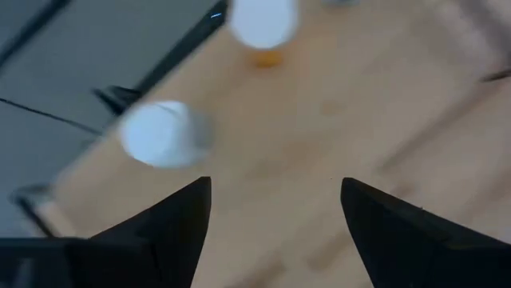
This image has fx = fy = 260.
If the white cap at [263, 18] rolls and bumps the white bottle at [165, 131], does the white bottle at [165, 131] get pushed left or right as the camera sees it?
left
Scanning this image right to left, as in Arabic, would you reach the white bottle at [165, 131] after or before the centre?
after
